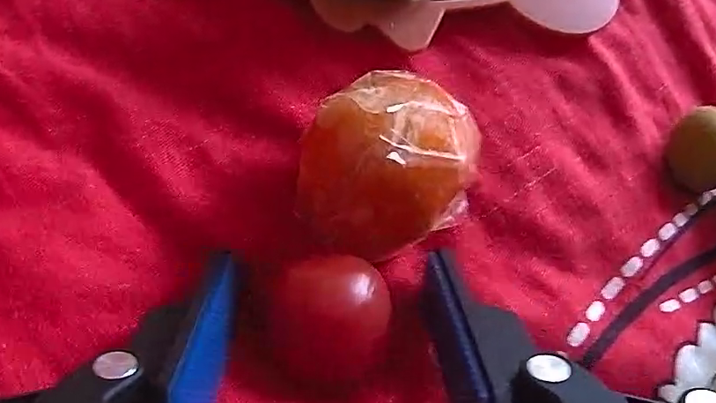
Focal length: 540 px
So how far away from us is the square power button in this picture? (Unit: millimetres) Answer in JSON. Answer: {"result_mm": null}
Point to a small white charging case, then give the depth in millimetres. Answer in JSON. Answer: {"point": null, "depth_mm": null}
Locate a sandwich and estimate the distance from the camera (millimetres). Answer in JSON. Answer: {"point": null, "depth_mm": null}
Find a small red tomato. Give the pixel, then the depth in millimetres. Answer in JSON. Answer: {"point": [329, 315], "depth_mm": 104}
